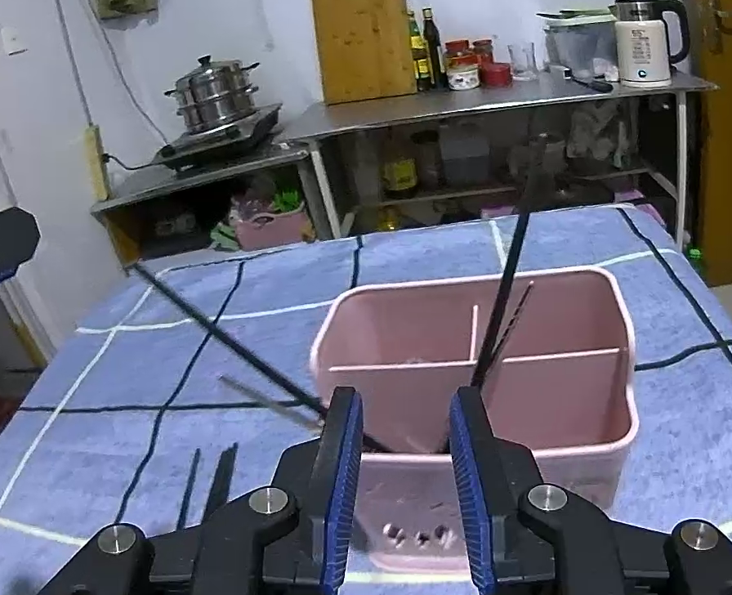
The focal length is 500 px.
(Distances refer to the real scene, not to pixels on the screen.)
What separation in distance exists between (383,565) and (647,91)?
1.222 m

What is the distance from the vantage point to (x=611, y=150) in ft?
4.606

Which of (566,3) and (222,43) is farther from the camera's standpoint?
(222,43)

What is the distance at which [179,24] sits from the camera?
1.519 m

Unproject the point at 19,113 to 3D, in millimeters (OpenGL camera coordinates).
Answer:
(-974, 494, -1085)

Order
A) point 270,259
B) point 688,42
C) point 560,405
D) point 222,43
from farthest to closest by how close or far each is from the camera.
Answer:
point 222,43
point 688,42
point 270,259
point 560,405

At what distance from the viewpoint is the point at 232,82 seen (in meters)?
1.355

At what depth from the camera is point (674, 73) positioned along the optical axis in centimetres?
109.3

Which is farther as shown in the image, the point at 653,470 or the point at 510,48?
the point at 510,48

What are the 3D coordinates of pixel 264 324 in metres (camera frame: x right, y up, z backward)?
(-0.110, -0.029, -0.539)

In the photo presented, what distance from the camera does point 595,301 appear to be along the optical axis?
0.797 ft

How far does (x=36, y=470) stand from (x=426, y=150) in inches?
55.90

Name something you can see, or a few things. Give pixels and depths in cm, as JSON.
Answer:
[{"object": "pink utensil holder", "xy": [562, 382], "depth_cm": 22.7}, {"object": "blue checked tablecloth", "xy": [716, 465], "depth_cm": 25.1}]

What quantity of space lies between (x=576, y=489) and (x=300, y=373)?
0.293 m

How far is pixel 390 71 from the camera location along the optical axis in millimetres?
1478

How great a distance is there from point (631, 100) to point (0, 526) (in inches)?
69.28

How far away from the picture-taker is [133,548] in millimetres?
67

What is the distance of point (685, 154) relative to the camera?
112.9cm
